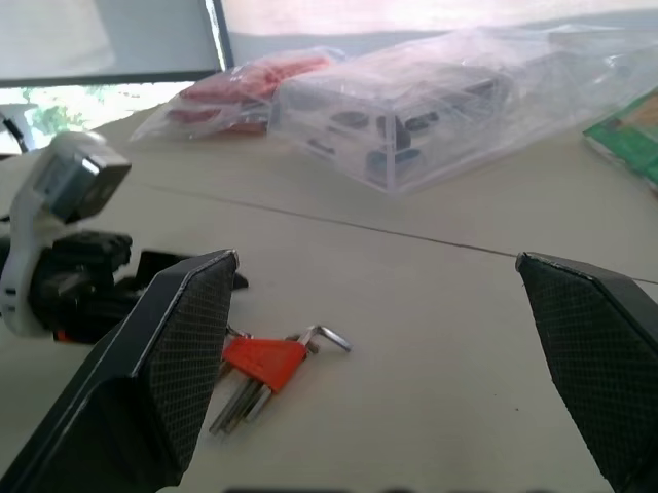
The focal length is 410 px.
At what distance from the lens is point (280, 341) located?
225mm

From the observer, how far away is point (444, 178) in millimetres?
384

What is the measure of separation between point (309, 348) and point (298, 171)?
27.4 centimetres

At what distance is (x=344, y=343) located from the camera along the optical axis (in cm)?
22.5

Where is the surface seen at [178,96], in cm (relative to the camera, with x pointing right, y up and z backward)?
(-21.8, 22.6, -60.4)

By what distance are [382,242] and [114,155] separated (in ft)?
0.622

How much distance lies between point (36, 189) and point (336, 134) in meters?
0.269

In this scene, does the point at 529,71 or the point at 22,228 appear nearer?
the point at 22,228

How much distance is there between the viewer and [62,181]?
20.5cm

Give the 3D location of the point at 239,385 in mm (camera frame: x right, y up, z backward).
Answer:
(-45, -74, -214)

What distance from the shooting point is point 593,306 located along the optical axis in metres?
0.072

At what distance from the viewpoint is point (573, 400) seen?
0.078m

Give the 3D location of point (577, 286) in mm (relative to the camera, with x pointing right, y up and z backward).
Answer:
(49, -8, -77)

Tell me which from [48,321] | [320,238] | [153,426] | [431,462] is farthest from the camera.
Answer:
[320,238]

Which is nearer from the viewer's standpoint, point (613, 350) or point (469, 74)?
point (613, 350)

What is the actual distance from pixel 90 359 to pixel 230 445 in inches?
5.79

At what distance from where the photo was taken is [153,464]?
6.4 cm

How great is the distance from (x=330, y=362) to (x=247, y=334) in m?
0.057

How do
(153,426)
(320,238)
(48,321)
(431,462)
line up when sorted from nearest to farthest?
(153,426) → (431,462) → (48,321) → (320,238)

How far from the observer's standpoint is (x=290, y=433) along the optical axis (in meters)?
0.187

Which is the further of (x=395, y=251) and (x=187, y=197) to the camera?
(x=187, y=197)

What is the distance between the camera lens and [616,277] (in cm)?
7.3

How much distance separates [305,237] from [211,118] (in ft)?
1.045
